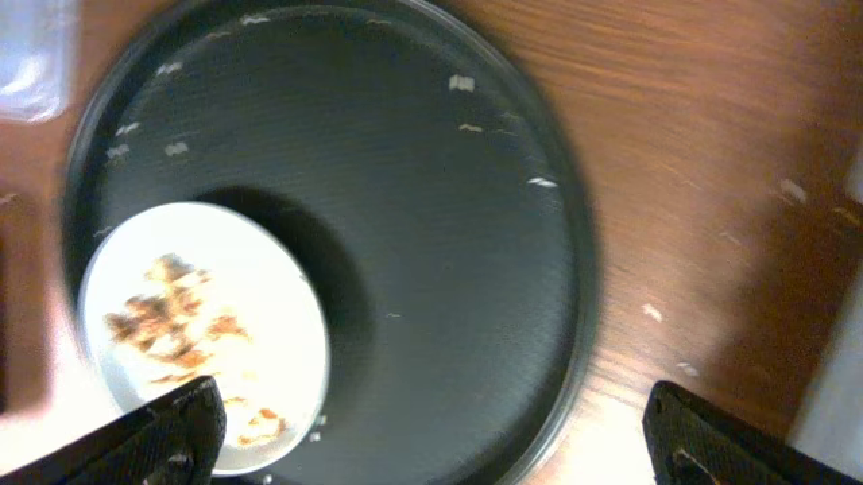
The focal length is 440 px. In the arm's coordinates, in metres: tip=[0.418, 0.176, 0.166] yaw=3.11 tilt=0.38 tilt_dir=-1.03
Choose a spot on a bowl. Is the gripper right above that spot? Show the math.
Bowl: pixel (196, 231)
Where the gripper would land: (489, 269)
Error right in the image ≈ -0.194 m
Error up in the image ≈ 0.019 m
Image right, in the arm's axes = (cos(yaw), sin(yaw)) = (cos(3.11), sin(3.11)) = (-1.000, 0.032)
Image up, in the arm's axes = (-sin(yaw), cos(yaw)) = (-0.032, -1.000)
Move = error right · image right + error up · image up = -0.194 · (-1.000, 0.032) + 0.019 · (-0.032, -1.000) = (0.193, -0.025) m
New position = tip + move = (0.418, 0.176) + (0.193, -0.025) = (0.611, 0.151) m
Distance to move = √(0.193² + (-0.025)²) = 0.195 m
Lined up (within 0.02 m)? 0.195 ≥ 0.02, so no
